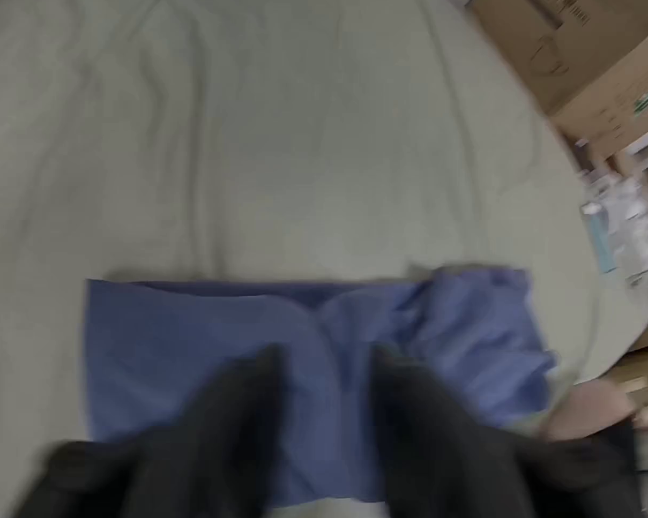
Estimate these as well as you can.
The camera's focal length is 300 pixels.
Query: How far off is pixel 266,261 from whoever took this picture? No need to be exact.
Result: 25 cm.
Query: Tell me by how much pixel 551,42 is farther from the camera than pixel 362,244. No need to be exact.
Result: 25 cm.
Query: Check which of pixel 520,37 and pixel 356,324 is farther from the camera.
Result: Pixel 520,37.
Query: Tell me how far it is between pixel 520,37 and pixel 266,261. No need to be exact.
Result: 99 cm.
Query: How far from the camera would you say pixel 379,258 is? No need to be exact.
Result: 29 cm.
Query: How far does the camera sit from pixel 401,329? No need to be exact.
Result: 25 cm.
